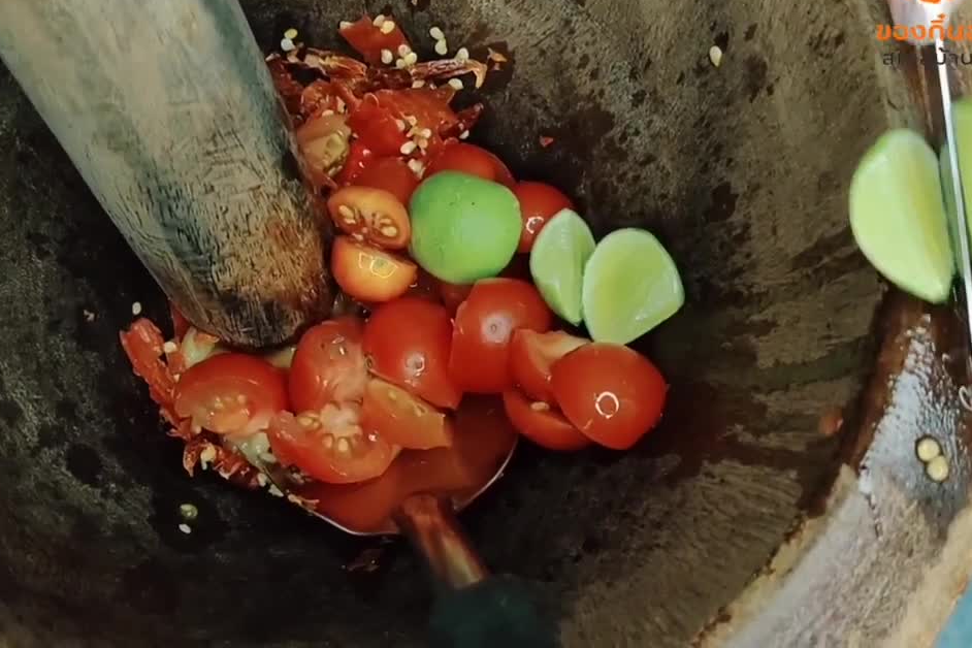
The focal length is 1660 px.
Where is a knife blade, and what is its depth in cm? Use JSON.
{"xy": [960, 226], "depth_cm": 38.9}
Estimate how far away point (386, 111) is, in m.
0.533
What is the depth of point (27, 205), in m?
0.505
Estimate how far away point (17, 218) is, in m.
0.502
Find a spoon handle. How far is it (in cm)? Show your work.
Position in the image: (441, 541)
Edges: (408, 497), (473, 583)
Apparent size = √((473 - 408)² + (583 - 497)²) = 108 px
Actual size ≈ 3.0 cm
Depth = focal length × actual size / apparent size = 1660 × 3.0 / 108 = 46.1 cm
